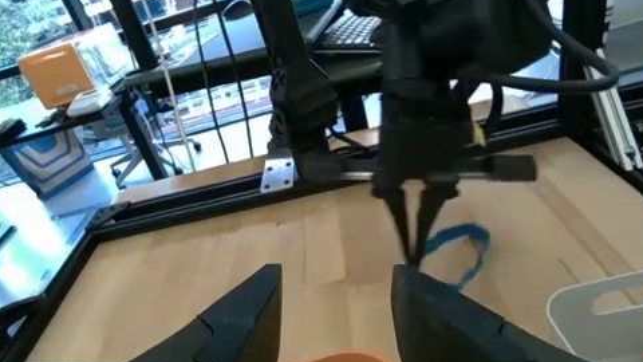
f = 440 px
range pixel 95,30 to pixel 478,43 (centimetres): 217.1
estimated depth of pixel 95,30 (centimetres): 201.6
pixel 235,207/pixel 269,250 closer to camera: pixel 269,250
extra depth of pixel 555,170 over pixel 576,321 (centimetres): 24.2
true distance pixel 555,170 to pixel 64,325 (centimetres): 63.1
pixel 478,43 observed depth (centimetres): 28.8
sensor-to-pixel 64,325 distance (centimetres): 50.6
